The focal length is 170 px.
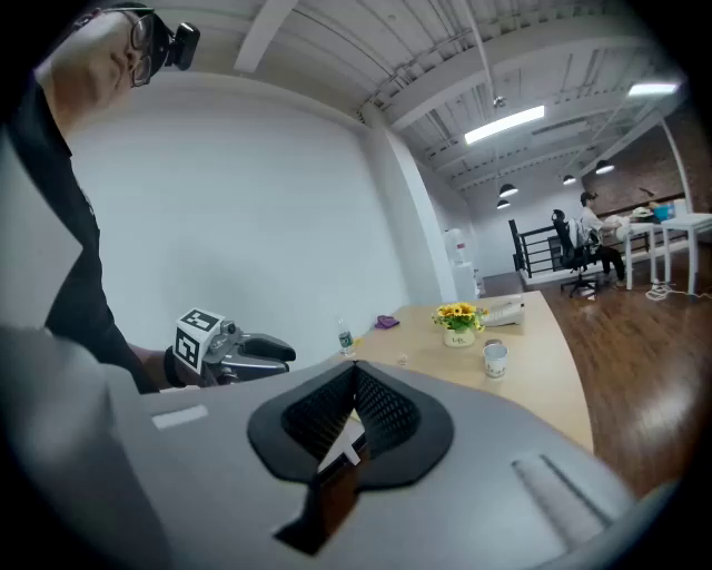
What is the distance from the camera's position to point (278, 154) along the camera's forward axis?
0.840m

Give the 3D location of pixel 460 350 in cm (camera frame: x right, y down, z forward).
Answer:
(40.3, 26.9, 57.2)

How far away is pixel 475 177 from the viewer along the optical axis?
364.8cm

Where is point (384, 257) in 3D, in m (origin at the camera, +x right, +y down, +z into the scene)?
(0.225, -0.199, 1.371)

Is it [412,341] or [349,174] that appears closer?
[412,341]

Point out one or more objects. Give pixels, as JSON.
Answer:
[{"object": "cup", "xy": [494, 357]}]

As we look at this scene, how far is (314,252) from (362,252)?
39.2 cm

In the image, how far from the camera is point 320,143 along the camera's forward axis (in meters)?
1.094

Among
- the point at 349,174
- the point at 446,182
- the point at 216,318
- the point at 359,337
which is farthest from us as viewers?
the point at 446,182

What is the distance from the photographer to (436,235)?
1646mm

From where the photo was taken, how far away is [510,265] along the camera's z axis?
14.850 ft

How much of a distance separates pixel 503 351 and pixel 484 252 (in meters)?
6.354

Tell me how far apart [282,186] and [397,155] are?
47.91 inches

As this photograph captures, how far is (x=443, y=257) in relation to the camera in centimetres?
168.1

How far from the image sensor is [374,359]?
0.728 meters

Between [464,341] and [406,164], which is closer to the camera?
[464,341]

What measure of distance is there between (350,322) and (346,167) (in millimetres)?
1229

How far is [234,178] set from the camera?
2.157 ft
